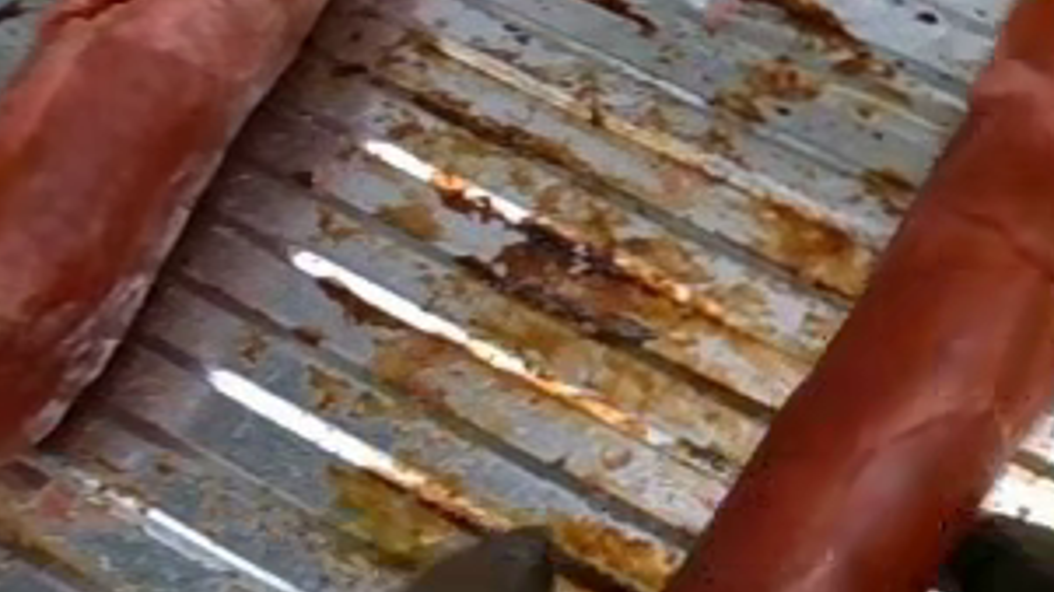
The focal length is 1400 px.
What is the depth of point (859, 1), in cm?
13.3
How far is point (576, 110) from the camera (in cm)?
12.6
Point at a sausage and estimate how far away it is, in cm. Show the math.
Location: (912, 418)
Opposite edges: (818, 368), (997, 478)
Apparent size = √((997 − 818)² + (478 − 368)²) = 210 px
Real size ≈ 1.6 cm
Distance = focal length × real size ÷ apparent size = 1400 × 1.6 ÷ 210 = 10.7 cm
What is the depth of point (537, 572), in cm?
9.8
